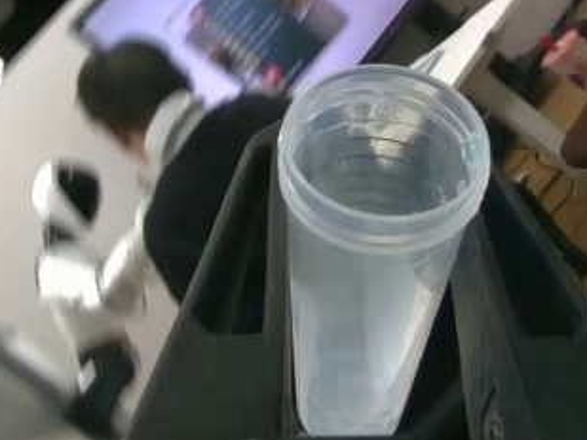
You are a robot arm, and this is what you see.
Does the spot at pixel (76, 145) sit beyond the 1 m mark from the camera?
yes
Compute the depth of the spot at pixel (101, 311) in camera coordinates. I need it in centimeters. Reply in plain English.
In camera coordinates, the spot at pixel (101, 311) has a depth of 171.6 cm.
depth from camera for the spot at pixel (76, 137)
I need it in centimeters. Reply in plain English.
The distance from the camera to the spot at pixel (76, 137) is 272.8 cm.
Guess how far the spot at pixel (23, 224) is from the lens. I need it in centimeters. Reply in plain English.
The spot at pixel (23, 224) is at a depth of 268.2 cm.
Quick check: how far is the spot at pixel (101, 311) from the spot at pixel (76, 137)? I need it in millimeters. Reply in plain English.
The vector from the spot at pixel (101, 311) to the spot at pixel (76, 137) has a length of 1264 mm.
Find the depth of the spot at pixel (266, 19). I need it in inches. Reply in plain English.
The spot at pixel (266, 19) appears at a camera distance of 109.4 in.
